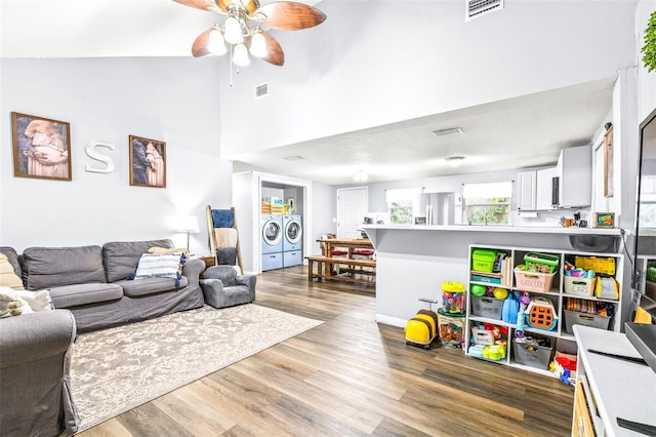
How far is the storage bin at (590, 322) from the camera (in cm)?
200.2
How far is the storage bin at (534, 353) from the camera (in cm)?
215.6
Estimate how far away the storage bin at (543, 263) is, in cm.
211.5
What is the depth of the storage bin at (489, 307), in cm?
237.1
